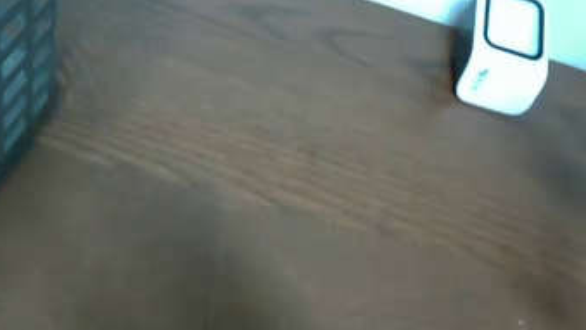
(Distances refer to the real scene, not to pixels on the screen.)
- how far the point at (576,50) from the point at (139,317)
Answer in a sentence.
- I get 25.3 inches.
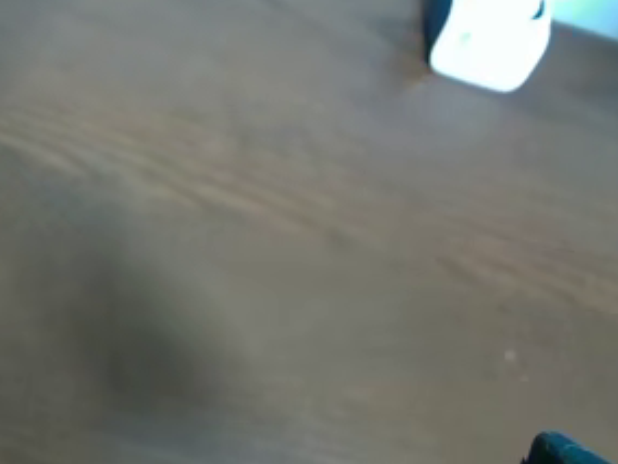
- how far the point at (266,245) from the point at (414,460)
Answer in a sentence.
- I get 6.2 inches.
